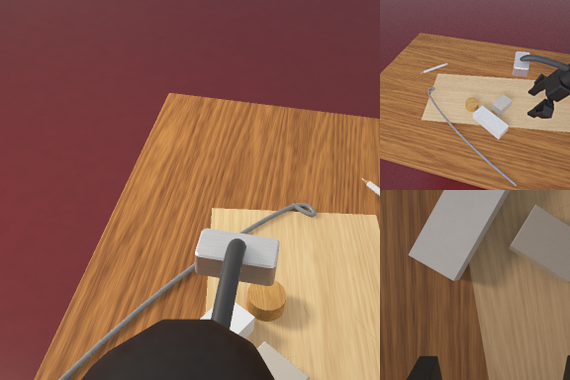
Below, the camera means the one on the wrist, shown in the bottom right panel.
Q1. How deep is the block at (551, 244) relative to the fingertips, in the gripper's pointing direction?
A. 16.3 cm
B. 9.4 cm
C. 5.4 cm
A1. B

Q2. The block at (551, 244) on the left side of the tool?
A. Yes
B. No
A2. B

